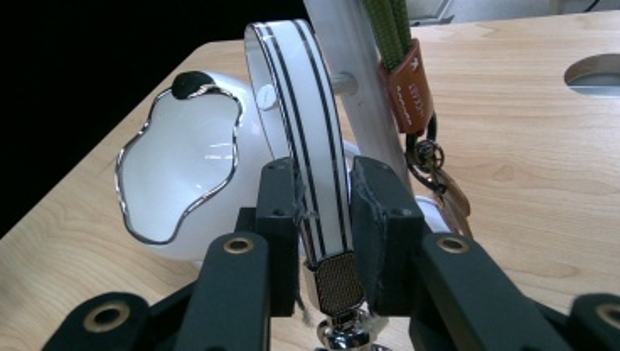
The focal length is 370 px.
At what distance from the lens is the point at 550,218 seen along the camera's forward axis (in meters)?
0.217

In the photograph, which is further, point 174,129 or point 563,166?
point 174,129

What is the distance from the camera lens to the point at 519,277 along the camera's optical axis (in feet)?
0.662

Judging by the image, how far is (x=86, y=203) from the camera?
0.417 meters

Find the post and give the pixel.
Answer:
(351, 68)

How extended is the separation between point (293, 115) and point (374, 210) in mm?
32

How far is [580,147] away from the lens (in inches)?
9.41

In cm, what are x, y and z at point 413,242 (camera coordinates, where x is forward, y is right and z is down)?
(7.7, 2.1, 1.4)

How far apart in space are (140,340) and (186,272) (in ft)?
0.835

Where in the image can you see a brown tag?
(408, 93)

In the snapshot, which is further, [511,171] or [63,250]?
[63,250]

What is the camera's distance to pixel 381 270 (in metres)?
0.079

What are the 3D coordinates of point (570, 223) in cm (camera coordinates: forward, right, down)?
(21.1, 14.5, 2.7)

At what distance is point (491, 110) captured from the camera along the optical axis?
286mm

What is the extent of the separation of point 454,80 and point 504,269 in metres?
0.180

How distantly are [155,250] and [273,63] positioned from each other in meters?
0.175

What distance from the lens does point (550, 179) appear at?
23.2 centimetres

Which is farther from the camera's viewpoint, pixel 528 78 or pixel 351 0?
pixel 528 78

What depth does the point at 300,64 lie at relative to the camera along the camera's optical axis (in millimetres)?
93
